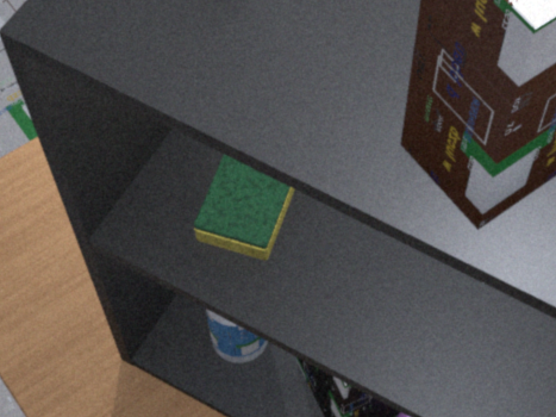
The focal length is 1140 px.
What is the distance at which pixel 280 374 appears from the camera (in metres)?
1.086

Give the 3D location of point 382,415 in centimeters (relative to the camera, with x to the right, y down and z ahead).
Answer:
(9.5, 18.7, 102.6)

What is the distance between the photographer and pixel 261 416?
1.067 metres

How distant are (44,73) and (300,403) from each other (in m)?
0.480

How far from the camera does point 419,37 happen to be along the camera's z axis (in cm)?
53.5

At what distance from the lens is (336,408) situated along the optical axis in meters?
0.986

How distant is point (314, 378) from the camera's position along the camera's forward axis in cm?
103.1

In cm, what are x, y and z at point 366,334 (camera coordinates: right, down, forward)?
(6.5, 9.3, 83.7)

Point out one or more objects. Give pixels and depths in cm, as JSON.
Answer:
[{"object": "sponge", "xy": [242, 210], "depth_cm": 86.0}, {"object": "box", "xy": [535, 36], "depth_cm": 45.2}]

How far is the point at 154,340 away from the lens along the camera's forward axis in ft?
3.629

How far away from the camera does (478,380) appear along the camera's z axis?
0.817 metres

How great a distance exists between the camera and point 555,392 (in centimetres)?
81.1
